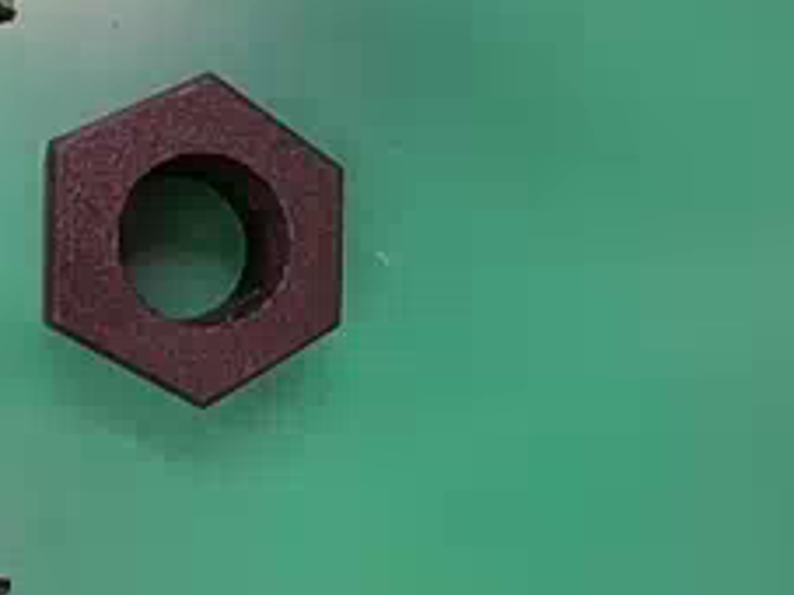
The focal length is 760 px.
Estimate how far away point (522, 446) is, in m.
0.329
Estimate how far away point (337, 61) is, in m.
0.290
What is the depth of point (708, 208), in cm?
37.5
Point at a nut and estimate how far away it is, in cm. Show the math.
Location: (197, 134)
Endpoints: (194, 82), (194, 404)
Apparent size = 404 − 82 = 322 px
Real size ≈ 9.4 cm
Depth = focal length × real size / apparent size = 760 × 9.4 / 322 = 22.2 cm
